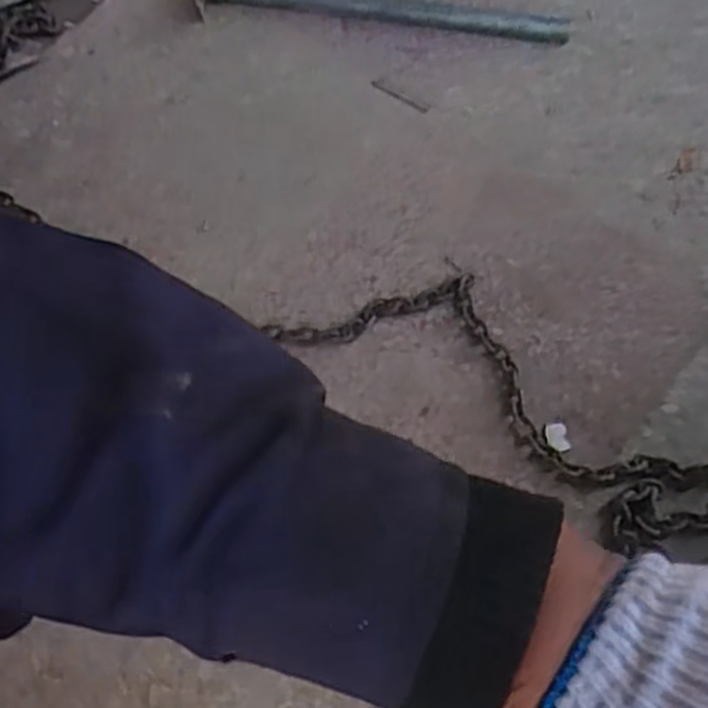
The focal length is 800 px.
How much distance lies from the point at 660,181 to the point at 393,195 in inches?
11.63

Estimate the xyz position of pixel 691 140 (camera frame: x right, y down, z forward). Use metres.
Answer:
(0.384, -0.240, 0.946)

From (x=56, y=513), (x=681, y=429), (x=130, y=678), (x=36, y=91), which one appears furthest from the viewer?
(x=36, y=91)

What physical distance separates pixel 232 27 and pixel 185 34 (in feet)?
0.297

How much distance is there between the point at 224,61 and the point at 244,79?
0.037 meters

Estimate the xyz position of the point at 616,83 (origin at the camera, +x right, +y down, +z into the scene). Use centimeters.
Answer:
(30.0, -30.8, 95.8)

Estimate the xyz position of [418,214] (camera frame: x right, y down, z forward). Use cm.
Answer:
(6.9, -15.0, 89.9)

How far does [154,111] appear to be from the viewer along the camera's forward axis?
969mm

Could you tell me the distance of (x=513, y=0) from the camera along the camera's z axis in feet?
3.469

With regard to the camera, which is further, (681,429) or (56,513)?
(681,429)

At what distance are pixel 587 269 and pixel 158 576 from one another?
73.8 centimetres

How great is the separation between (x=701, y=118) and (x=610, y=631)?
2.971ft

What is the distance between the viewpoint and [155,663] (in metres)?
0.674

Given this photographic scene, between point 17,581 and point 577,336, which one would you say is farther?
point 577,336

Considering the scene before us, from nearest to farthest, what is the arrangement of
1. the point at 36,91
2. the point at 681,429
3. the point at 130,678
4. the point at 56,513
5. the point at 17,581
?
the point at 56,513 < the point at 17,581 < the point at 130,678 < the point at 681,429 < the point at 36,91

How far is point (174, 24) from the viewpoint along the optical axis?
0.995 metres

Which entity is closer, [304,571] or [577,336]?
[304,571]

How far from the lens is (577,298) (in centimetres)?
86.0

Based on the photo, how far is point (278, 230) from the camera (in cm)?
92.1

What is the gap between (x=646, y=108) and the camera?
37.71 inches

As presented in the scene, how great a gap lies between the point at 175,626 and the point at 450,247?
70.0 cm

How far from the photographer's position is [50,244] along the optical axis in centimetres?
25.3

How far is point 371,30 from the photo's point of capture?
1019 mm
